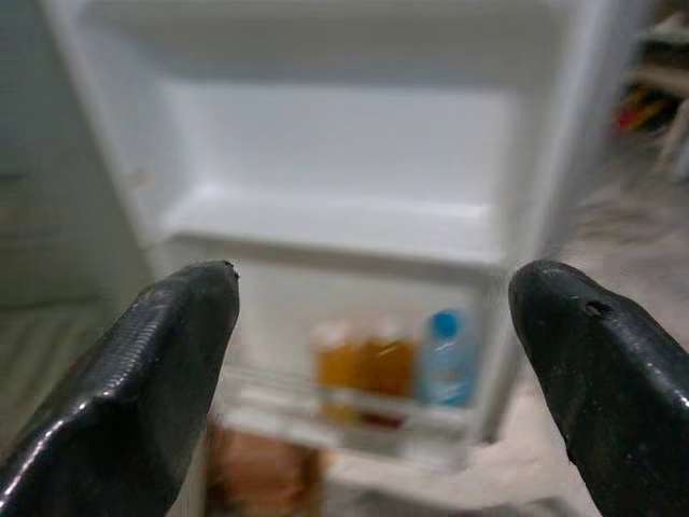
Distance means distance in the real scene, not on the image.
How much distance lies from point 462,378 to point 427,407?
0.203ft

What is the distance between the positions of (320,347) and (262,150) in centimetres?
22.8

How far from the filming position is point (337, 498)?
87.4 centimetres

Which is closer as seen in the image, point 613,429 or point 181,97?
point 613,429

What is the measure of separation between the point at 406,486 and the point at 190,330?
3.048 ft

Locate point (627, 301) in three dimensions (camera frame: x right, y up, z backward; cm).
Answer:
(4.7, -0.7, -7.4)

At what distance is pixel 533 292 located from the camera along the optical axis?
90mm

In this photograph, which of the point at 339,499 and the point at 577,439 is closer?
the point at 577,439

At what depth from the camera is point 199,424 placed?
0.268 feet

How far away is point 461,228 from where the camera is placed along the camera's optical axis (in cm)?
40.4

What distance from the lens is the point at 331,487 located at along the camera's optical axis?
885mm

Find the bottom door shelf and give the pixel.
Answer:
(355, 415)

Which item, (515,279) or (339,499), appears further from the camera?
(339,499)

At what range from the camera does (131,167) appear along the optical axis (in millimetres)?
394

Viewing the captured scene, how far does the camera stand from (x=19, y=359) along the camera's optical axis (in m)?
0.465

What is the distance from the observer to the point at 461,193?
40.3 centimetres

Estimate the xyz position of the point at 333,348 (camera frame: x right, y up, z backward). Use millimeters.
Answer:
(-17, -104, -499)
